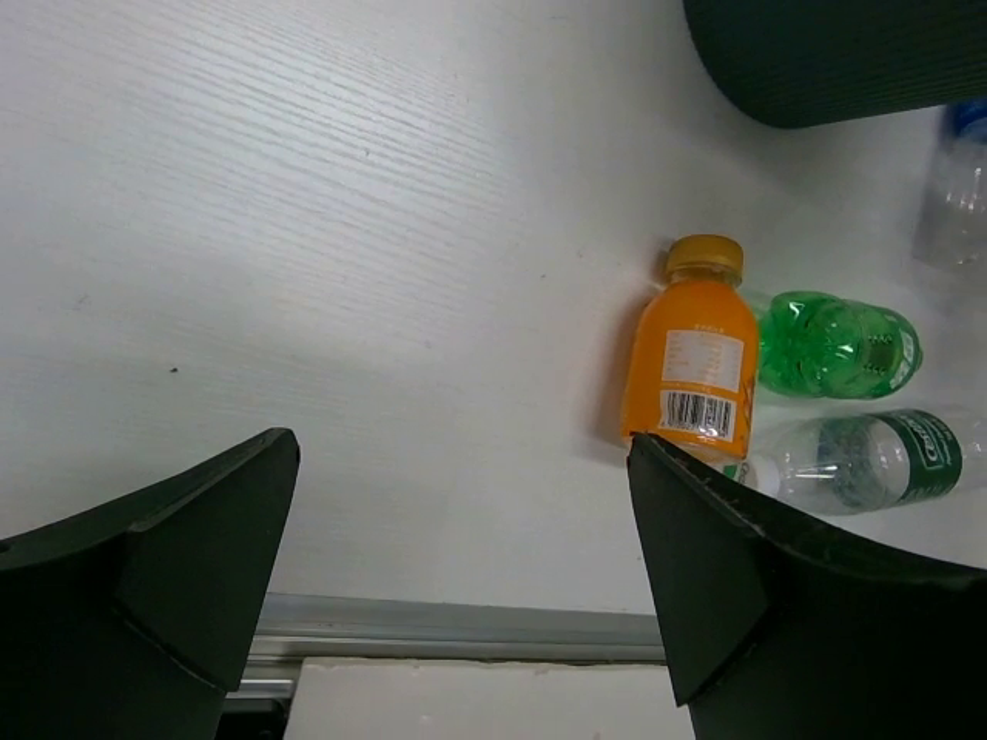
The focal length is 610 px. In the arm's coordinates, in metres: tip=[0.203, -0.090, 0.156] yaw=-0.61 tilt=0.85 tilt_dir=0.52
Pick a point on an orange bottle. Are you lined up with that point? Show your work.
Orange bottle: at (694, 361)
Where the gripper would land if it went straight down: (334, 373)
Offset right in the image ≈ 0.159 m
Offset up in the image ≈ 0.004 m
Image right, in the arm's axes = (cos(yaw), sin(yaw)) = (cos(-0.61), sin(-0.61)) = (0.820, -0.573)
Image up, in the arm's axes = (-sin(yaw), cos(yaw)) = (0.573, 0.820)
Move = offset right · image right + offset up · image up = 0.159 · (0.820, -0.573) + 0.004 · (0.573, 0.820) = (0.133, -0.088) m
Goal = tip + move = (0.203, -0.090) + (0.133, -0.088) = (0.336, -0.178) m
Distance to move = √(0.133² + (-0.088)²) = 0.159 m
Lined up (within 0.02 m)? 0.159 ≥ 0.02, so no
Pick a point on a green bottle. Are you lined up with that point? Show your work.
Green bottle: at (827, 346)
Where the gripper would land if it went straight down: (334, 373)
Offset right in the image ≈ 0.249 m
Offset up in the image ≈ 0.009 m
Image right, in the arm's axes = (cos(yaw), sin(yaw)) = (cos(-0.61), sin(-0.61)) = (0.820, -0.573)
Image up, in the arm's axes = (-sin(yaw), cos(yaw)) = (0.573, 0.820)
Move = offset right · image right + offset up · image up = 0.249 · (0.820, -0.573) + 0.009 · (0.573, 0.820) = (0.209, -0.135) m
Goal = tip + move = (0.203, -0.090) + (0.209, -0.135) = (0.412, -0.225) m
Distance to move = √(0.209² + (-0.135)²) = 0.249 m
Lined up (within 0.02 m)? 0.249 ≥ 0.02, so no
